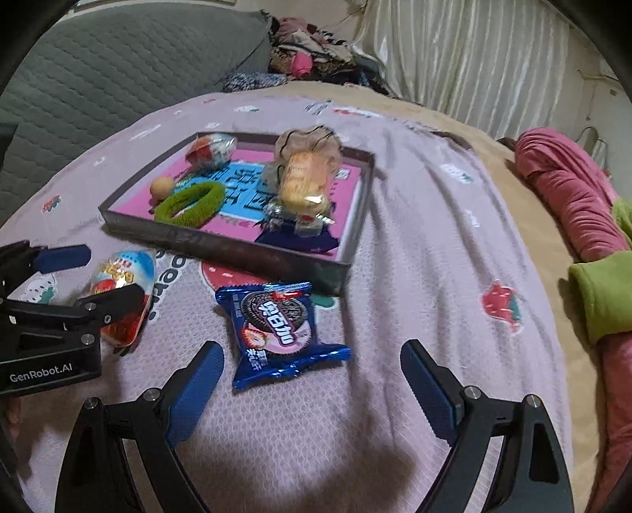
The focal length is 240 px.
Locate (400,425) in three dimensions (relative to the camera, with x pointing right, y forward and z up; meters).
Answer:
(0.052, 0.120, -0.090)

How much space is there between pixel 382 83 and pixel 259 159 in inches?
85.99

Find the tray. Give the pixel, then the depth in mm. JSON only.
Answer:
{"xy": [221, 244], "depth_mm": 186}

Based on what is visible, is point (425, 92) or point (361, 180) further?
point (425, 92)

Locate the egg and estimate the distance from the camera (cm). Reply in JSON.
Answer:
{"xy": [140, 268], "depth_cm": 14.3}

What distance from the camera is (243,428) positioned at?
0.114 metres

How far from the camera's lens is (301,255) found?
17.4cm

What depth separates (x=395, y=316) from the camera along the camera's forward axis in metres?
0.172

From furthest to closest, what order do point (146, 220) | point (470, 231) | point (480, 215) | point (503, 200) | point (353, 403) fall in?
1. point (503, 200)
2. point (480, 215)
3. point (470, 231)
4. point (146, 220)
5. point (353, 403)

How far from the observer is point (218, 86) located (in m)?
0.847

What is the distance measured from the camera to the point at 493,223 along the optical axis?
0.284 meters

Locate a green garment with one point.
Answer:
(604, 292)

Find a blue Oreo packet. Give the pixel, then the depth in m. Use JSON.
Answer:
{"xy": [278, 326], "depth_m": 0.142}

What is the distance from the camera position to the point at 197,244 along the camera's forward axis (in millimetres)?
193

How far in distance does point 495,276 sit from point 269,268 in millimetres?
235

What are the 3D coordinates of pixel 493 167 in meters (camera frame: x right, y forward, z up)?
(0.522, 0.510, 0.317)

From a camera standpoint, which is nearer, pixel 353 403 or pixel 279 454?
pixel 279 454

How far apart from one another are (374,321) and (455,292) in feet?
0.293

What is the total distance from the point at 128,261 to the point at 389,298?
199 millimetres

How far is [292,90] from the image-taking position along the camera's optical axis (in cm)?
88.1

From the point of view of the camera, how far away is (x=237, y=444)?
107 mm

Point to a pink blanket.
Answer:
[565,193]
